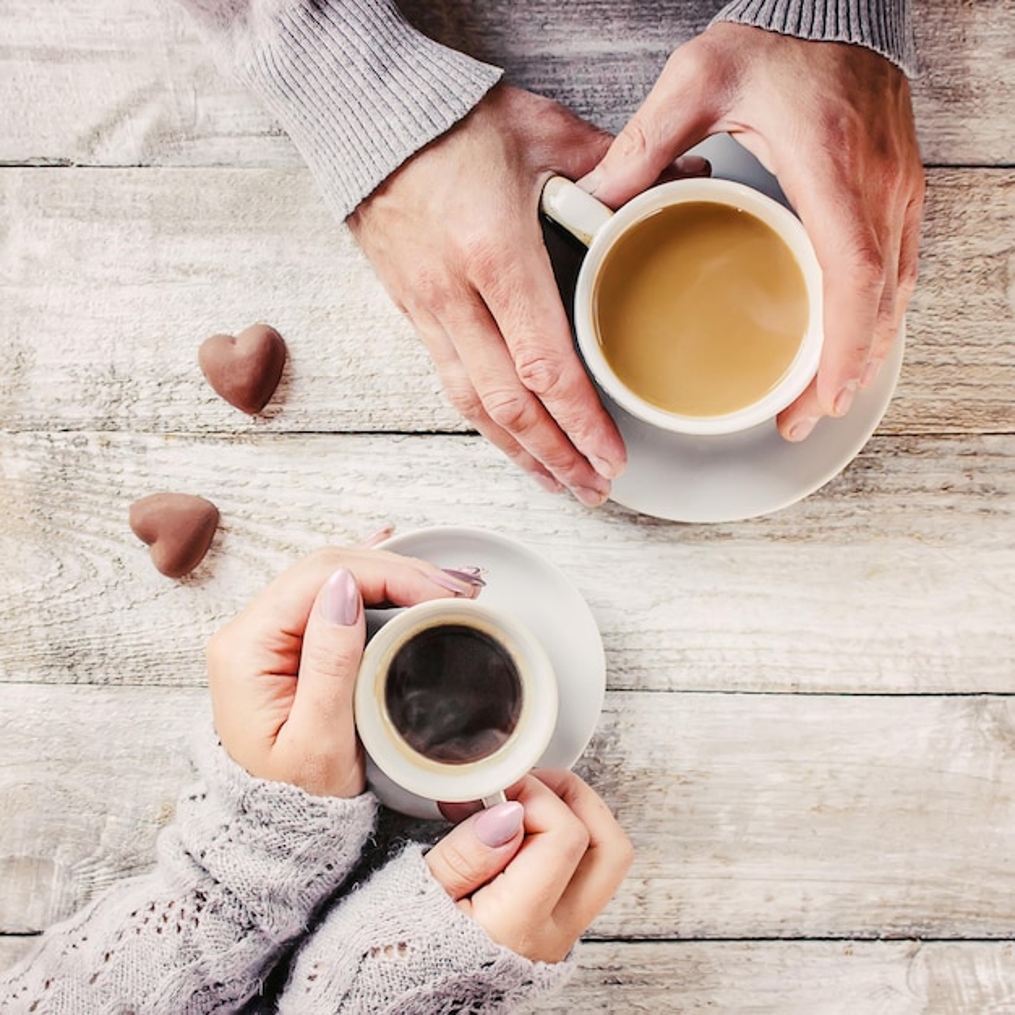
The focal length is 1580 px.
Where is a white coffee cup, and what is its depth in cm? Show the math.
Position in the image: (633, 213)
Edges: (552, 177), (801, 391)
Size in the image = sqrt((801 - 552)**2 + (391 - 177)**2) = 328 px
True size ~ 11.6 cm
Depth = focal length * true size / size in the image = 1580 * 11.6 / 328 = 55.9 cm
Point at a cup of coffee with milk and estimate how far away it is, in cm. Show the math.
Position in the image: (694, 304)
Edges: (552, 177), (795, 398)
Size in the image = sqrt((795 - 552)**2 + (398 - 177)**2) = 328 px
True size ~ 11.9 cm
Depth = focal length * true size / size in the image = 1580 * 11.9 / 328 = 57.3 cm
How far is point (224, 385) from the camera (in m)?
0.65
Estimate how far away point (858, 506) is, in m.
0.67
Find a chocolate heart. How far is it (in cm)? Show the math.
Position in the image: (245, 365)
Edges: (209, 383), (284, 346)
Size in the image = sqrt((284 - 209)**2 + (383 - 346)**2) = 84 px
True size ~ 3.4 cm
Depth = focal length * true size / size in the image = 1580 * 3.4 / 84 = 64.0 cm
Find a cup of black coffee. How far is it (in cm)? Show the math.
Position in the image: (454, 701)
Edges: (378, 631), (529, 769)
Size in the image = sqrt((529 - 378)**2 + (769 - 631)**2) = 205 px
True size ~ 7.6 cm
Depth = focal length * true size / size in the image = 1580 * 7.6 / 205 = 58.6 cm
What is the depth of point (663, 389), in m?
0.58
